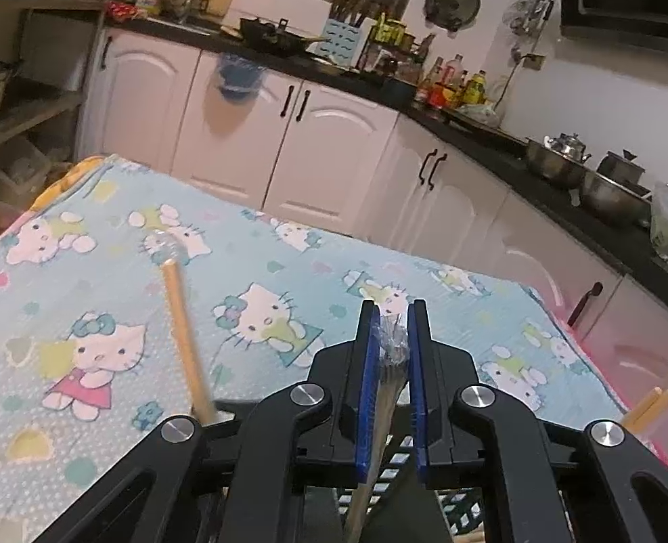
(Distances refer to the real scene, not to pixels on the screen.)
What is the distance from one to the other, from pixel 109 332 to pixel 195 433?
29.7cm

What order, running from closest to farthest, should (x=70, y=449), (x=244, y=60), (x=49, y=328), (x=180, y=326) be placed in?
(x=180, y=326) < (x=70, y=449) < (x=49, y=328) < (x=244, y=60)

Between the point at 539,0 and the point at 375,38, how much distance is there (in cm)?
86.4

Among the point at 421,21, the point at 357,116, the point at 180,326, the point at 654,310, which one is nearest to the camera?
the point at 180,326

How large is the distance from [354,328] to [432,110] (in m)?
1.335

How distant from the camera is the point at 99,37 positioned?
1.183m

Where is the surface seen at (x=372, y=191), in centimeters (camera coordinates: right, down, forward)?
(15.8, -32.8, 170.1)

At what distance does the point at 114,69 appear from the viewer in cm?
128.3

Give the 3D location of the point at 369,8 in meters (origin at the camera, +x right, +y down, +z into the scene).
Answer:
(0.147, -1.317, 1.802)

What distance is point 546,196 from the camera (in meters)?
0.752

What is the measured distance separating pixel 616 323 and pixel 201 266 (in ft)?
2.035

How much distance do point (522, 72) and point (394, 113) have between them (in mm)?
730

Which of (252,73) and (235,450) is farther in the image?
(252,73)

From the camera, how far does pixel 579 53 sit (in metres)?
1.318

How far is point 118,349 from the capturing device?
309 mm

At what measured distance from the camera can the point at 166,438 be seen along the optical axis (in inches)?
2.77

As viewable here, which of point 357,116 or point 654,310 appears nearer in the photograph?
point 654,310

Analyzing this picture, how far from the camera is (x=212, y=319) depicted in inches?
15.19

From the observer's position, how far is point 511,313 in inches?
23.75

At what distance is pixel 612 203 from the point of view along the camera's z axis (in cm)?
63.2

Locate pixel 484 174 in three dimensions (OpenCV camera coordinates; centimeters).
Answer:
(38.1, -24.4, 99.4)

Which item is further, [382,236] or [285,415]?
[382,236]

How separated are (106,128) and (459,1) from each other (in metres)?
1.791
